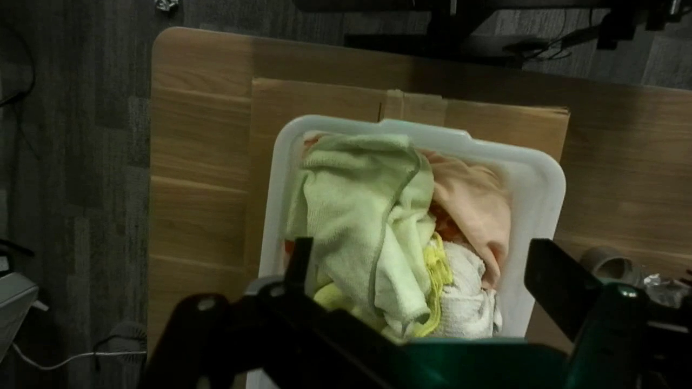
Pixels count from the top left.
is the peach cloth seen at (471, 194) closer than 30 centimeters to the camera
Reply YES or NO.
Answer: NO
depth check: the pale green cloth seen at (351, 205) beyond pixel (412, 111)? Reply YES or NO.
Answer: NO
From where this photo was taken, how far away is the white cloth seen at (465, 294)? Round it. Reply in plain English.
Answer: It's about 38 centimeters away.
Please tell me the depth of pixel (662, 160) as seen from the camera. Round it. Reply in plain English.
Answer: The depth is 68 centimeters.
